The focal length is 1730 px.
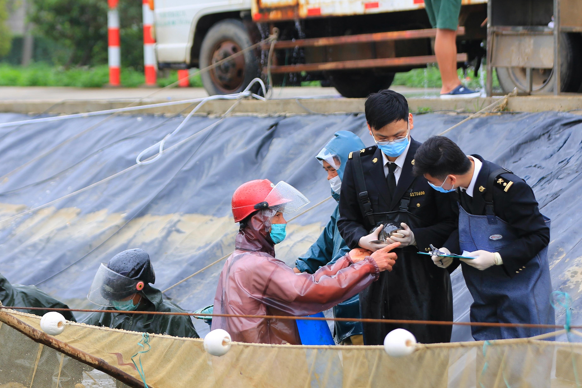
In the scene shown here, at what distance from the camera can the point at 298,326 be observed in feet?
24.3

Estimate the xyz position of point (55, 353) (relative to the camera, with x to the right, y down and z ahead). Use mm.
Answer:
(-1041, 707, 7621)

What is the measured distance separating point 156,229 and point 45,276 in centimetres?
108

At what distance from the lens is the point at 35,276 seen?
14709 mm

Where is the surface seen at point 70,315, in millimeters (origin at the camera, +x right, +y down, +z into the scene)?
(-1251, 689, 9804)

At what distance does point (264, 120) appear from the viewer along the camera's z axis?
15.8 m

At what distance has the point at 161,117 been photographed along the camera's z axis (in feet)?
60.2

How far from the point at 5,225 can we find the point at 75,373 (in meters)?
9.02

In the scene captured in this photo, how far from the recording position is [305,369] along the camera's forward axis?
6333 millimetres

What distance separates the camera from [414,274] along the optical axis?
24.7 feet

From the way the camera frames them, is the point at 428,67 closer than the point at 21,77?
Yes

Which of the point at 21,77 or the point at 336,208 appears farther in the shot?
the point at 21,77

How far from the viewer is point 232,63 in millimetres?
18773

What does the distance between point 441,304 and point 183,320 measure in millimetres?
1700

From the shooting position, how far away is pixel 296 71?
17.9 m

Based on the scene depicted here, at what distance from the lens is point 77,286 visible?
1414 cm

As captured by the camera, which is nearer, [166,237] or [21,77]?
[166,237]

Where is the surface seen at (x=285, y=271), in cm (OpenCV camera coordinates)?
(-2, 31, 694)

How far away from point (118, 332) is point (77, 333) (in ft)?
0.92

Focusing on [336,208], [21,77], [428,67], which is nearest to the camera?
[336,208]

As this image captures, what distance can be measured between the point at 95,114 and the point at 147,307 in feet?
36.2

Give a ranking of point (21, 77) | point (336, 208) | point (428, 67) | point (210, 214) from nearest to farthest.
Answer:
point (336, 208)
point (210, 214)
point (428, 67)
point (21, 77)

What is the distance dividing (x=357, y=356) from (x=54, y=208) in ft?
34.7
